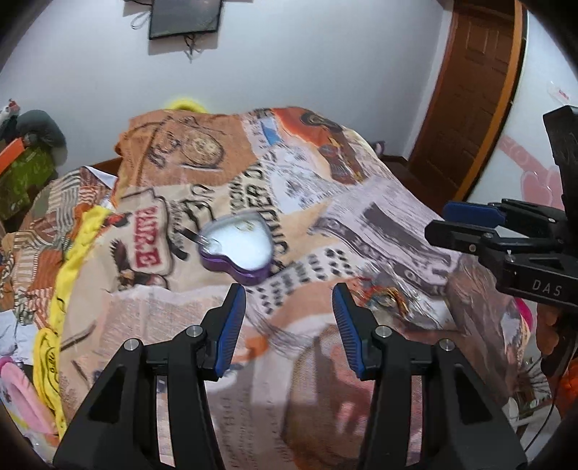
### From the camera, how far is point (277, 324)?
0.21 meters

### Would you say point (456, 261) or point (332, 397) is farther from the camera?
point (456, 261)

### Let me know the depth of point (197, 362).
0.06 meters

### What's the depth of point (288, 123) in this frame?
0.70 meters

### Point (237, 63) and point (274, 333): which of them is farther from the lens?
point (237, 63)

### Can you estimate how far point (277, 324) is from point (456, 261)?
0.29 meters

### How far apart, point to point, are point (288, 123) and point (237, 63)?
0.76 meters

